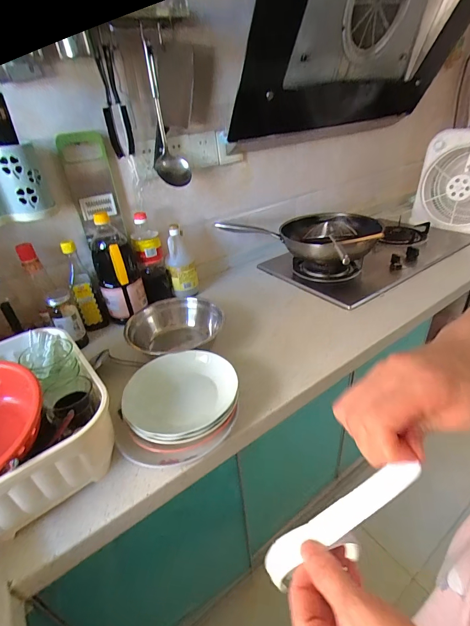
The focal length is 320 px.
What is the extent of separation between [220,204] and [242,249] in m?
0.17

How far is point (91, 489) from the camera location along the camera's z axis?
49.7 centimetres

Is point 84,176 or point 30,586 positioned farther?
point 84,176

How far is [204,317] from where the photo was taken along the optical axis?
2.695 feet

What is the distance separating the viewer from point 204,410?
1.844 feet

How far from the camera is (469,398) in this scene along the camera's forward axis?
7.94 inches

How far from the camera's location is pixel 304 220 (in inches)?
43.65

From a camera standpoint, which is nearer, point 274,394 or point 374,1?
point 274,394

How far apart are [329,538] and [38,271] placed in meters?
0.81

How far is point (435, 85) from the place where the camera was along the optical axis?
134.5 cm

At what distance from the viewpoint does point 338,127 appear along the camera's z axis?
3.573 feet

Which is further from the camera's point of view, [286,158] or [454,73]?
[454,73]

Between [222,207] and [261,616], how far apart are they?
1220mm

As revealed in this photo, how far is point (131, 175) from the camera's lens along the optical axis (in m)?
0.83

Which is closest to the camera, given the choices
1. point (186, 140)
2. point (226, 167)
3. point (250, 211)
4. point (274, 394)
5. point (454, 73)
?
point (274, 394)

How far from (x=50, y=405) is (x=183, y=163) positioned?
65.5cm

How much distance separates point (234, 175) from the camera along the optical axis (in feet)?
3.31

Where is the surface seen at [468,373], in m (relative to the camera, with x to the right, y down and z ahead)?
(0.148, 0.038, 0.204)

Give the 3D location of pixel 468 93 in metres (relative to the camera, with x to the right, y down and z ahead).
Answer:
(1.069, -1.008, 1.476)

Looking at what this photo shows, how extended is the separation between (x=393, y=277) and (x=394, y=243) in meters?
0.21

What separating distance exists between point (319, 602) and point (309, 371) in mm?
494

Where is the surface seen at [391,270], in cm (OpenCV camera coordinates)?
(49.9, -13.4, 102.2)

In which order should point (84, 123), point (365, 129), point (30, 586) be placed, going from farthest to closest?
point (365, 129), point (84, 123), point (30, 586)
